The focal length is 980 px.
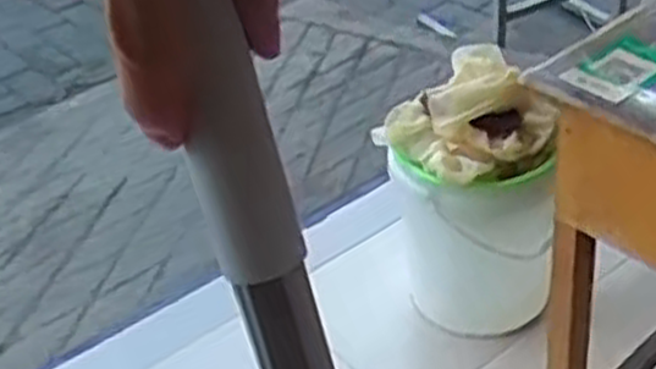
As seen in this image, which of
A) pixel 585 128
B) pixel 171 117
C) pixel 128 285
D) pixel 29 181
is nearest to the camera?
pixel 171 117

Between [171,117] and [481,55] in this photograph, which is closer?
[171,117]

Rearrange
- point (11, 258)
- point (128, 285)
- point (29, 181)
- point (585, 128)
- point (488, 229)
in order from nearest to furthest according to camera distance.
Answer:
1. point (585, 128)
2. point (488, 229)
3. point (128, 285)
4. point (11, 258)
5. point (29, 181)

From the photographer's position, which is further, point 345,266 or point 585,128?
point 345,266

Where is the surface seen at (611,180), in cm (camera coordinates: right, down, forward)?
(31.0, -0.4, 105.9)

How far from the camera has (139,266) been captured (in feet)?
6.913

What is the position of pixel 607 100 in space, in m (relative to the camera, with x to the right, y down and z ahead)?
(0.289, -0.086, 0.999)

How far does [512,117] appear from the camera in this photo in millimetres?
1589

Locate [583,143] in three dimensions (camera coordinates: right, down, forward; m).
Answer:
(0.277, -0.044, 1.052)

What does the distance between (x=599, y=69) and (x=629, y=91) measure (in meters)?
0.049

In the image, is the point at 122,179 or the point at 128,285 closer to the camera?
the point at 128,285

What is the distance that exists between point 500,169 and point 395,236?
21.64 inches

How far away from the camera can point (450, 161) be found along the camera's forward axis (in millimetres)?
1508

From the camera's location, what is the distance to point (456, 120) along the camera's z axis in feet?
5.179

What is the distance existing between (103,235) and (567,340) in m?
1.355

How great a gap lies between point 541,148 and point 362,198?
1.945 feet

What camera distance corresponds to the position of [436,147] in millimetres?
1598

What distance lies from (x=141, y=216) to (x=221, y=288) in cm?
43.6

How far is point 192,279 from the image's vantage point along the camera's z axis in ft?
6.793

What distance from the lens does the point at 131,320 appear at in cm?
193.2

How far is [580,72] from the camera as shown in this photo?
40.80 inches

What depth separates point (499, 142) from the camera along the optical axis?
1582 mm

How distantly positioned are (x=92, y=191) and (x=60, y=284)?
452 mm
